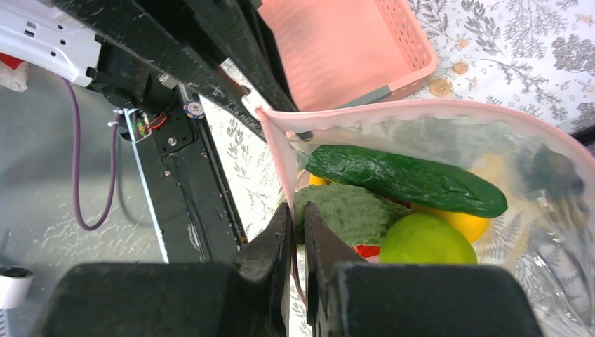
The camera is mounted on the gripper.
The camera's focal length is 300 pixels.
measured depth of the long green cucumber located at (407, 181): 171 mm.
the surface at (31, 314) distance from viewpoint: 532 mm.
measured depth of the pink latticed basket located at (344, 49): 473 mm.
depth reading for the surface at (393, 152): 177 mm.
the surface at (182, 168)/the surface at (198, 77) farther from lens: The surface at (182, 168).
camera-nearest of the surface at (466, 74) and the surface at (161, 87): The surface at (466, 74).
the surface at (128, 234) distance from lens: 512 mm.
